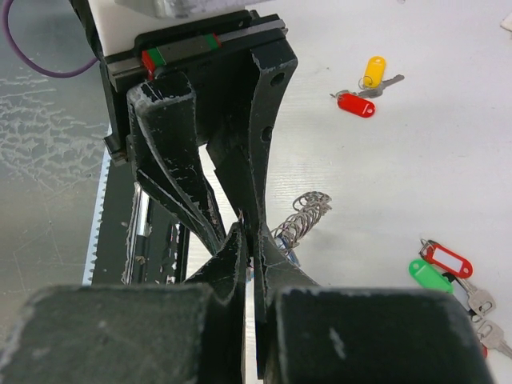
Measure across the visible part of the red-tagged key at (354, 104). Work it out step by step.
Physical size ≈ 4.8 cm
Edges: (338, 98), (374, 112)
Size in pixels = sqrt((374 - 338)^2 + (112 - 98)^2) = 39 px
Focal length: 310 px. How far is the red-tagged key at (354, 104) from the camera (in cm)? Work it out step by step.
Distance from the camera = focal length * physical size / size in pixels = 310 * 4.8 / 39 = 38.2 cm
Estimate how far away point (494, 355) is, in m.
0.31
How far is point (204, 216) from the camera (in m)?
0.16
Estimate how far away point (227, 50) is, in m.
0.12
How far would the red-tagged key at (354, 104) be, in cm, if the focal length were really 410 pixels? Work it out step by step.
Distance from the camera = focal length * physical size / size in pixels = 410 * 4.8 / 39 = 50.5 cm
